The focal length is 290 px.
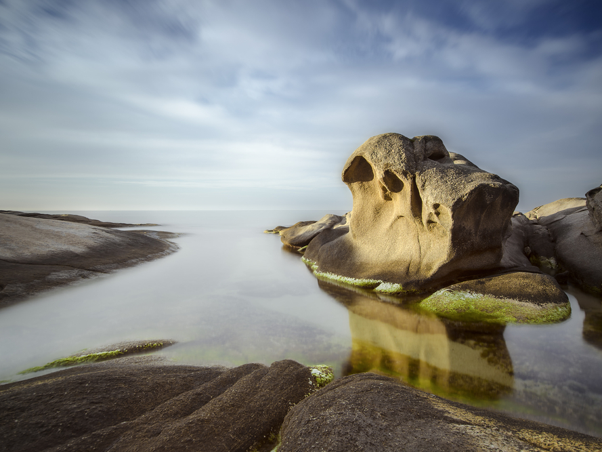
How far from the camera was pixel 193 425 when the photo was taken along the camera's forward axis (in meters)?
2.00

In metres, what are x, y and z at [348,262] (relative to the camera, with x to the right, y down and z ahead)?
(1.39, 1.07, 8.49)

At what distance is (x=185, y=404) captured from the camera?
92.0 inches

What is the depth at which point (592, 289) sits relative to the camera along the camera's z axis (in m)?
6.61

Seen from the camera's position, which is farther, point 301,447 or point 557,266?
point 557,266

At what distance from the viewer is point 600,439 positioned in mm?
1865

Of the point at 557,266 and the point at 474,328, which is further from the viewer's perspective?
the point at 557,266

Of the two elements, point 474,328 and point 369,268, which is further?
point 369,268

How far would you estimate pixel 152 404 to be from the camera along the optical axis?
7.76ft

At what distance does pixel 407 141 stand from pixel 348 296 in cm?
399

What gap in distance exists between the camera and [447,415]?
2065 mm

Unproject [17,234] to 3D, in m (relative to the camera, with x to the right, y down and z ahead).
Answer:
(-7.23, 0.23, 7.39)

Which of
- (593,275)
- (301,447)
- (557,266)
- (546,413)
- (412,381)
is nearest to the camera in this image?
(301,447)

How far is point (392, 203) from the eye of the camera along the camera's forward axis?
792 centimetres

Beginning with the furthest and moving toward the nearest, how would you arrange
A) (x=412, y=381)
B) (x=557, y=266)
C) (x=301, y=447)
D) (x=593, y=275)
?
1. (x=557, y=266)
2. (x=593, y=275)
3. (x=412, y=381)
4. (x=301, y=447)

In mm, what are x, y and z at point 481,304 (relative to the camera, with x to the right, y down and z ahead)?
(3310, 1444, 5375)

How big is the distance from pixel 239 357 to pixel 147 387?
149 cm

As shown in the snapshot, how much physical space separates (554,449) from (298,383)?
1.90 metres

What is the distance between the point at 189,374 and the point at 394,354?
8.70 feet

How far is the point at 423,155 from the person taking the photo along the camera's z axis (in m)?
6.86

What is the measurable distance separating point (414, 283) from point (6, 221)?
10860 mm

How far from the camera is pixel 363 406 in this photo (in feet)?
6.91

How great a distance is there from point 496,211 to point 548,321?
219 cm
